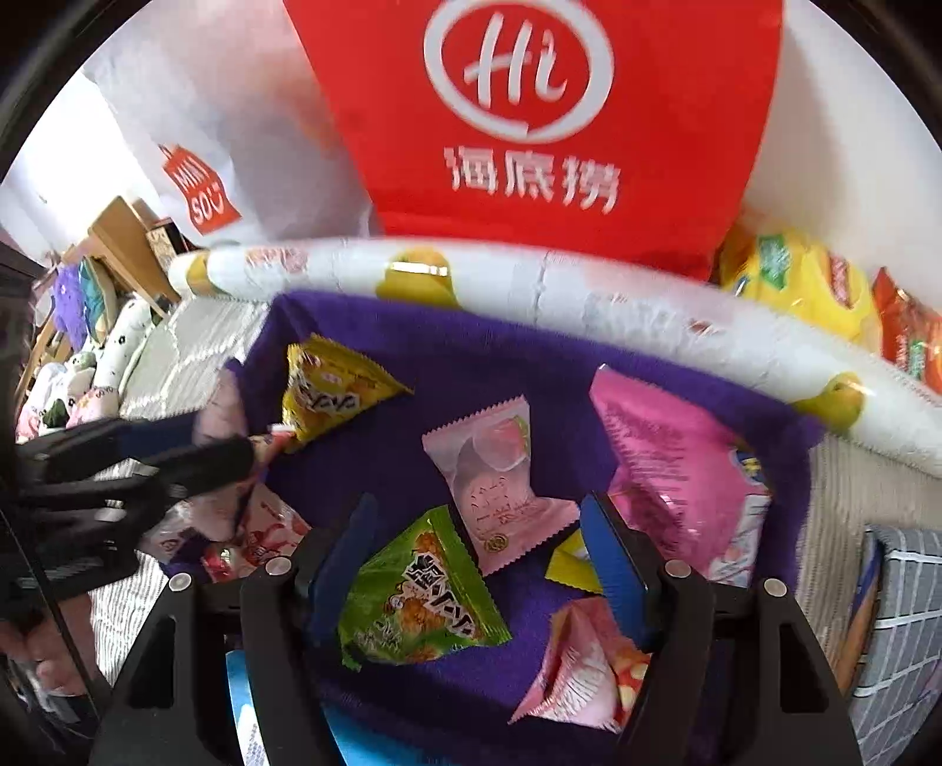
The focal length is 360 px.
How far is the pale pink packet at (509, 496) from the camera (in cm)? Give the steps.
True span ≈ 6.9 cm
Endpoints: (471, 415), (533, 547)
Apparent span = √((533 - 471)² + (547 - 415)²) = 146 px
Distance from the camera = focal length × true span / apparent span = 360 × 6.9 / 146 = 17.0 cm
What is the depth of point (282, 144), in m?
0.170
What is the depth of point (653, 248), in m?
0.167
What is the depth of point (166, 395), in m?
0.254
